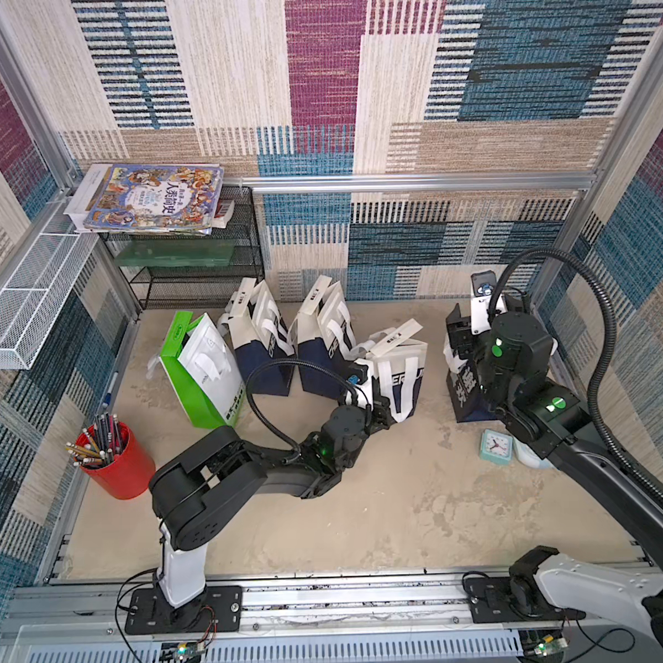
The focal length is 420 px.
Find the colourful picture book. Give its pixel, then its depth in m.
(152, 197), 0.817 m
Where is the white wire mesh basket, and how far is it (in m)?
(13, 331), 0.720 m
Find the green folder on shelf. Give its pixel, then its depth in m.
(142, 252), 1.002 m
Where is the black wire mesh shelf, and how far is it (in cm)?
(160, 287), 121.6 cm
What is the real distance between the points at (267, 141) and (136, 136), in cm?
27.4
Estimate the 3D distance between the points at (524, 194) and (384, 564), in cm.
89.4
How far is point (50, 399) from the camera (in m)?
0.886
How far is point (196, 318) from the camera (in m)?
0.831
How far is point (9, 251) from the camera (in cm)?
78.1
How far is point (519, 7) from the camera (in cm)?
72.2
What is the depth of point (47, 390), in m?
0.878
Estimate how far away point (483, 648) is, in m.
0.712
